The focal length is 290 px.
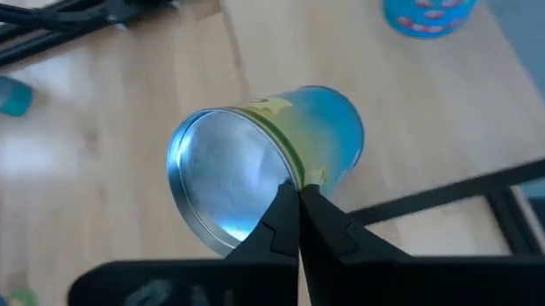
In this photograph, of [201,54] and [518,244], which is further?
[201,54]

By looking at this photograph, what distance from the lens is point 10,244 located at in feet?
1.42

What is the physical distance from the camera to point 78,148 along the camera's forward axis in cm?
44.4

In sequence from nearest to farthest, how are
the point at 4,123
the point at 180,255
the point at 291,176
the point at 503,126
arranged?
the point at 291,176
the point at 503,126
the point at 180,255
the point at 4,123

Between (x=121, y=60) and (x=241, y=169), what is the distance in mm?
445

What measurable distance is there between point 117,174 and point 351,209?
362 millimetres

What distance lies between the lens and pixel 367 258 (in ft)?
0.18

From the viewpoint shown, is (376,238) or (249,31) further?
(249,31)

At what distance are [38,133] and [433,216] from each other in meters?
0.61

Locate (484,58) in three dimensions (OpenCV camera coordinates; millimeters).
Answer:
(156, -69, 204)

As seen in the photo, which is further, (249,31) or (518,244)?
(518,244)

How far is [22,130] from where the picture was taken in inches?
18.75

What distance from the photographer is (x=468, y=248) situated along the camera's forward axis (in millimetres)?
306

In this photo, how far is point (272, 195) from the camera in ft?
0.40

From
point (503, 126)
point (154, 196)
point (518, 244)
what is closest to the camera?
point (503, 126)

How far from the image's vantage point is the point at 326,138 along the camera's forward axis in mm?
130

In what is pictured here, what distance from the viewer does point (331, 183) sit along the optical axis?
12.7cm

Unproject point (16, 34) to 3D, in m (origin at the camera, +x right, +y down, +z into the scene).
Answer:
(-0.473, -0.218, 0.508)

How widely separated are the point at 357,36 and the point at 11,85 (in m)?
0.55

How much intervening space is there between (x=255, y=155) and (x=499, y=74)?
0.20 metres

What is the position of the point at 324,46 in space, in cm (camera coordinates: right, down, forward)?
(4.3, -8.9, 23.4)

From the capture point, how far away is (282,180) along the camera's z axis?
0.382 ft

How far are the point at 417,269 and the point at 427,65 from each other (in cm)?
21.9
